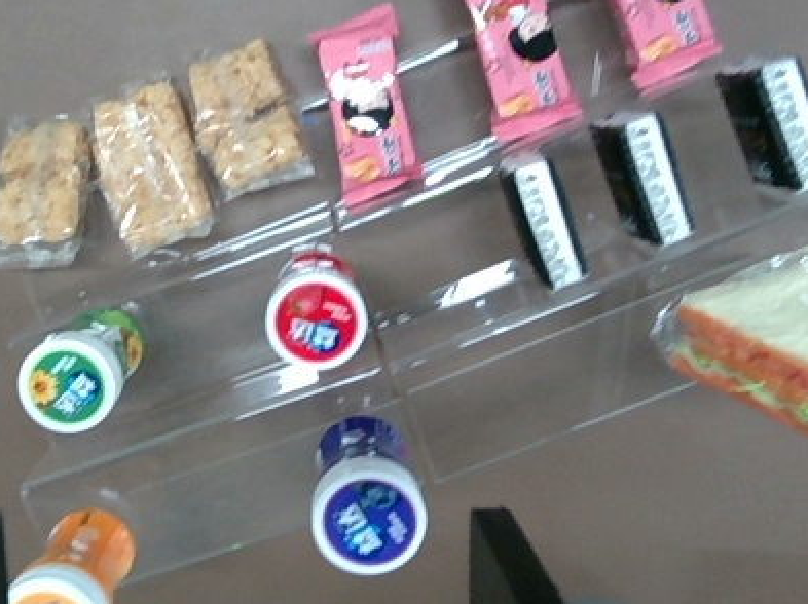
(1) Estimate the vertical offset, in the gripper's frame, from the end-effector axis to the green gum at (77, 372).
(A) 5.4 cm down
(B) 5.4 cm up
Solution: (A)
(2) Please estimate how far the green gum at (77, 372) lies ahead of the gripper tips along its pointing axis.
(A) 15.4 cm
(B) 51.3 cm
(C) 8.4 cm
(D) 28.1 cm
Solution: (D)
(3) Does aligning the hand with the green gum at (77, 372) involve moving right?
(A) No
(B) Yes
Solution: (A)
